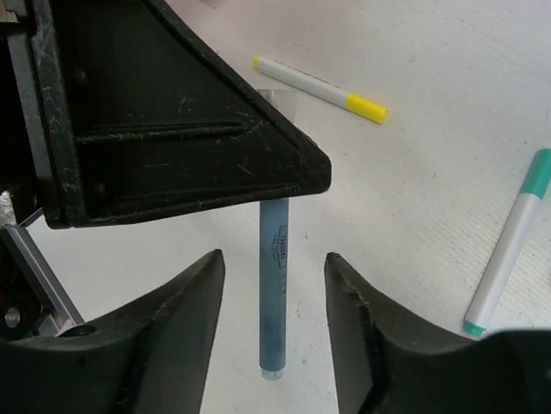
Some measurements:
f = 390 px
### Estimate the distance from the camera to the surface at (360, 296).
9.9 cm

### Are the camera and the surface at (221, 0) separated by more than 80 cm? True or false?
False

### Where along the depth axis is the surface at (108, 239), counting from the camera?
37.1 cm

